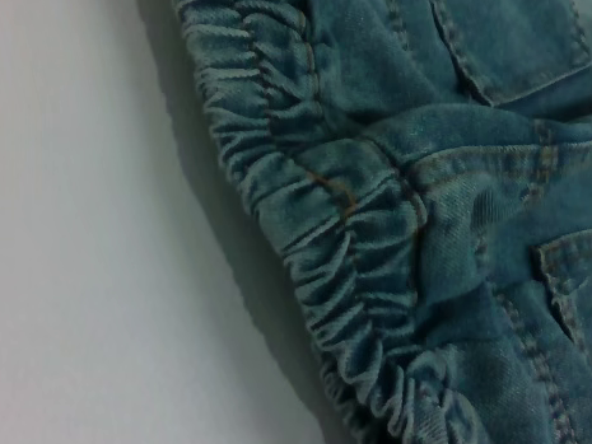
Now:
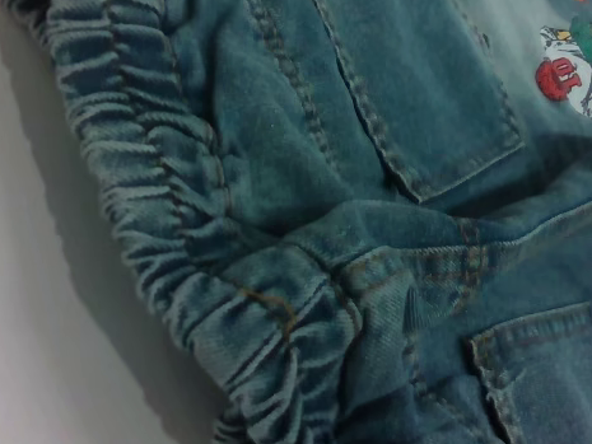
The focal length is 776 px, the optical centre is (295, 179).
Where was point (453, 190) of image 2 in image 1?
[524, 103]
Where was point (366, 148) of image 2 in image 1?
[442, 52]
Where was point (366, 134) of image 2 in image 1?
[441, 40]
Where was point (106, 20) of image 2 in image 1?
out of view
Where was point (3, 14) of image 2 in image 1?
out of view
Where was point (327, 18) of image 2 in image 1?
out of view
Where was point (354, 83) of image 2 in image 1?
out of view
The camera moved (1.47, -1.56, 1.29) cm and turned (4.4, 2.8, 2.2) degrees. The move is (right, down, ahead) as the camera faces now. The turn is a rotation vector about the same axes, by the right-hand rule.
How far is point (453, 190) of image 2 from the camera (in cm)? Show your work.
Match in image 1: (524, 103)
Lens distortion: small
Corrected for the turn = (524, 103) rotated by (-4.4, -2.8, -2.2) degrees = (480, 156)
Shift in y = 156 - 190 = -34 px
Pixels from centre = 156 - 179 = -23 px
Depth = (focal length * move down - pixels from centre * move ahead) / shift = (776 * (-1.56) - (-23) * 1.29) / (-34) = (-1210.56 - (-29.67)) / (-34) = -1180.89 / (-34) = 34.7 cm
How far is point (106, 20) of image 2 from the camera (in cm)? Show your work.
Match in image 1: out of view, so can't triangulate
Estimated depth: about 20.7 cm
